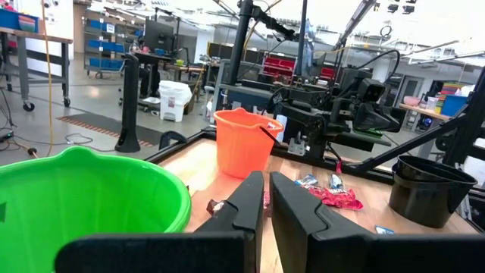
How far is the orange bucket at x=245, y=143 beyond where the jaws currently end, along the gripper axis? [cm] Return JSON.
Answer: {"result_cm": 39.9}
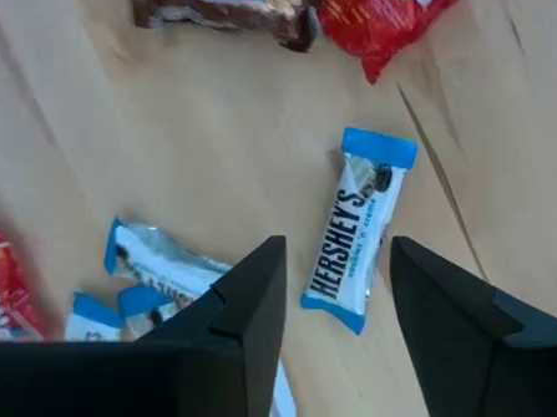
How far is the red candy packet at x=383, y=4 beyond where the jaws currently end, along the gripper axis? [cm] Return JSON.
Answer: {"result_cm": 9.3}
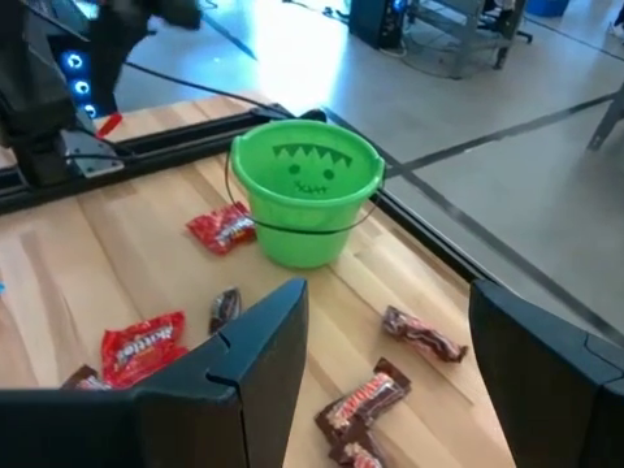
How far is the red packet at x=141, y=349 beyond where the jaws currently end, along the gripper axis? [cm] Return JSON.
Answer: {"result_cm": 23.9}
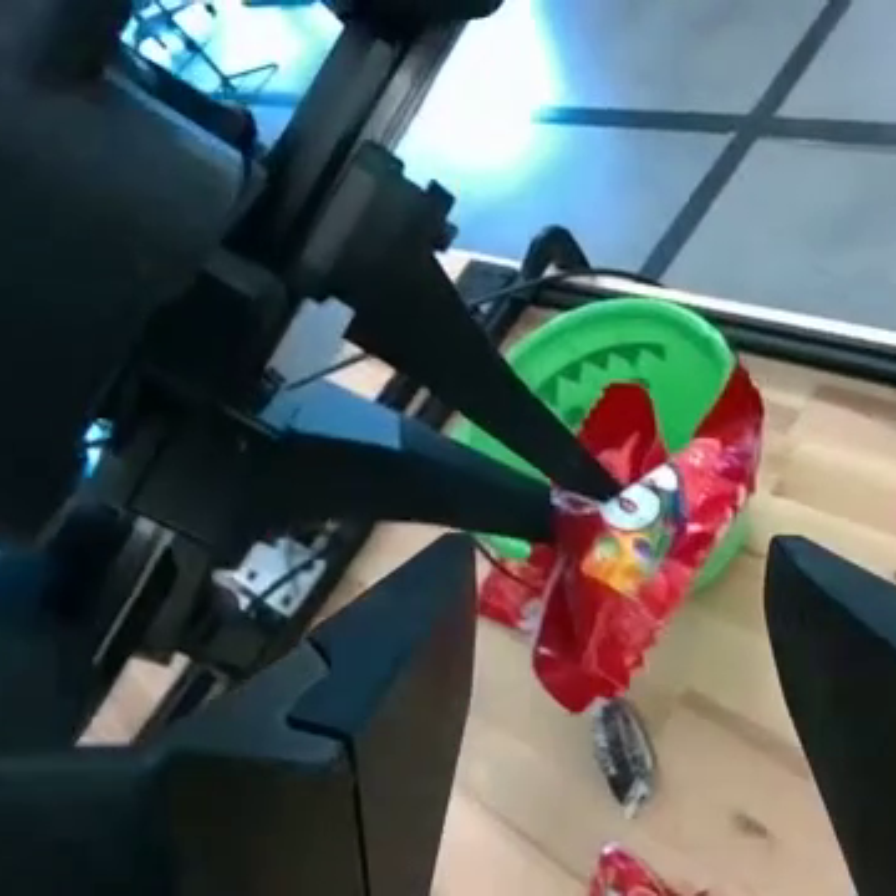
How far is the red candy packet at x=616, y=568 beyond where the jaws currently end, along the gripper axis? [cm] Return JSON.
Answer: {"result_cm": 2.6}
